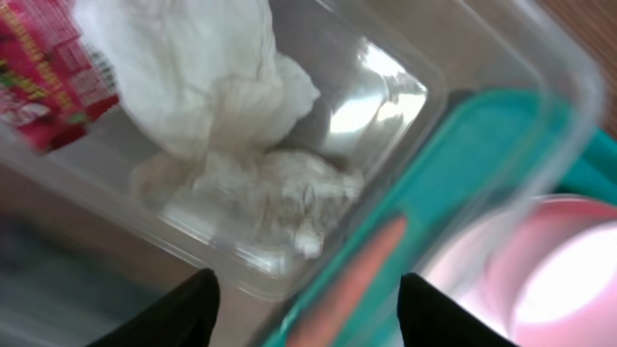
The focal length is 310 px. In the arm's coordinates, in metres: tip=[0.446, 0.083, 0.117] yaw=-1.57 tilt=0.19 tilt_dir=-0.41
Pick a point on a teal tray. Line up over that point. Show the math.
Teal tray: pixel (506, 119)
Going straight down, the gripper lands at: (295, 182)
Offset right in the image ≈ 0.137 m
Offset up in the image ≈ 0.039 m
Image right, in the arm's axes = (cos(yaw), sin(yaw)) = (cos(-1.57), sin(-1.57)) = (0.001, -1.000)
Image up, in the arm's axes = (-sin(yaw), cos(yaw)) = (1.000, 0.001)
Move = offset right × image right + offset up × image up = 0.137 × (0.001, -1.000) + 0.039 × (1.000, 0.001) = (0.039, -0.137) m
Target = tip + move = (0.446, 0.083) + (0.039, -0.137) = (0.485, -0.054) m
Length of the move = √(0.039² + (-0.137)²) = 0.142 m
Lined up before the move (within 0.02 m)? 0.142 ≥ 0.02, so no
